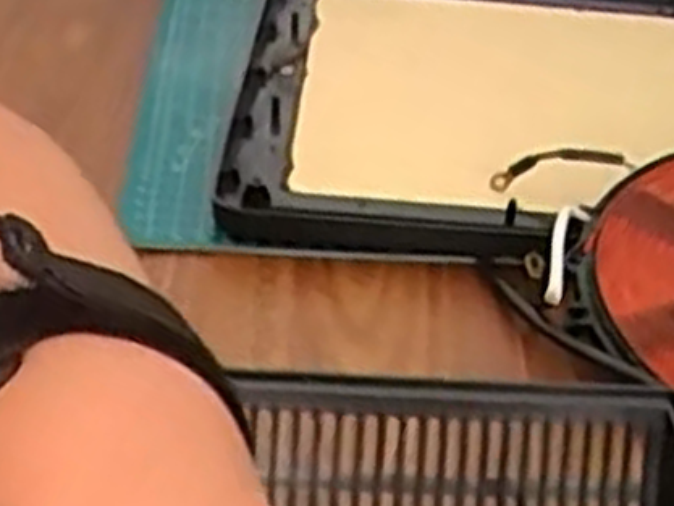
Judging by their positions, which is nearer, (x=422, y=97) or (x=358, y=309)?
(x=358, y=309)

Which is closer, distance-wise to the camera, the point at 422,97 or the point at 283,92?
the point at 283,92

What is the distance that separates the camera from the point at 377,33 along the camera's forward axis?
2.329 feet

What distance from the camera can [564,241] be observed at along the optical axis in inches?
18.70

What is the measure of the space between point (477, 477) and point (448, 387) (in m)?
0.028

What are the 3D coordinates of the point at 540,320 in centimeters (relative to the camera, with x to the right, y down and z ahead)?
(7.5, 2.5, 46.4)

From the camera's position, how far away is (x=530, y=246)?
49.6cm

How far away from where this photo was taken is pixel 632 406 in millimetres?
359

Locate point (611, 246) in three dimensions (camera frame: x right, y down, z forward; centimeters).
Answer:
(10.3, -0.2, 46.7)

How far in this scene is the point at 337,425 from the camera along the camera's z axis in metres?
0.360

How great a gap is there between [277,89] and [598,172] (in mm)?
157

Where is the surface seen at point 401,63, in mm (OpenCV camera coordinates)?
(37, -108, 720)

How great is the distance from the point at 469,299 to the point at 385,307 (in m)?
0.033

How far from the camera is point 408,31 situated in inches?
28.25

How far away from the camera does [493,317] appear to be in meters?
0.476

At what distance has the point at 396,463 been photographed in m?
0.361

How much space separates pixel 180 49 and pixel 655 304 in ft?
1.134

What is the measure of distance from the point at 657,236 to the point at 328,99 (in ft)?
0.907

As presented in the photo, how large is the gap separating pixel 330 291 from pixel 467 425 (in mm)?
145

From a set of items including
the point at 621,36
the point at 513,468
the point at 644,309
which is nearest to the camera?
the point at 513,468

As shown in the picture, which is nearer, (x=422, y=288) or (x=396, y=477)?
(x=396, y=477)

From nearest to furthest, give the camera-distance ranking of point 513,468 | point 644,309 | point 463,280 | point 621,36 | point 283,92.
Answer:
point 513,468, point 644,309, point 463,280, point 283,92, point 621,36

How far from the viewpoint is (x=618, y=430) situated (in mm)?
357
